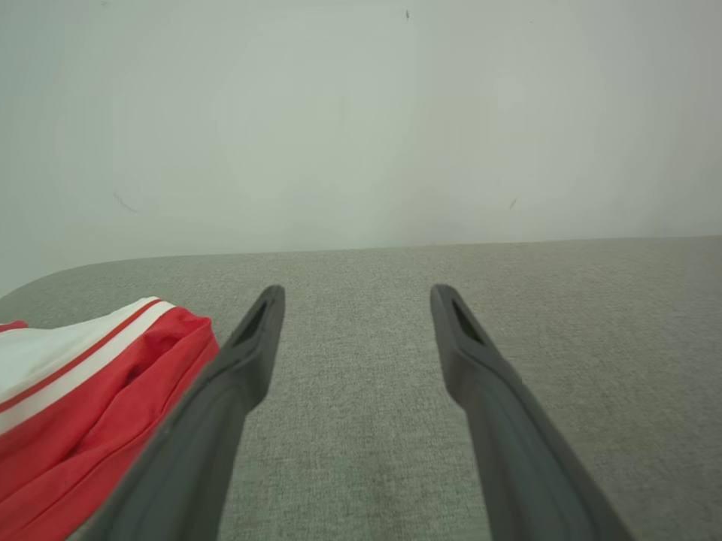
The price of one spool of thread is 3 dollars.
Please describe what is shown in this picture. The picture shows two gripper fingers above a grey textured surface, with a red and white piece of fabric on the left and a pale wall behind.
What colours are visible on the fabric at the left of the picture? The fabric is red and white.
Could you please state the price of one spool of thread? 3 dollars
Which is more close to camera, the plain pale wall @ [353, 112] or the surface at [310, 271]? the surface at [310, 271]
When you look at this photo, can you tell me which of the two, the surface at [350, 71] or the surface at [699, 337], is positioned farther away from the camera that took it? the surface at [350, 71]
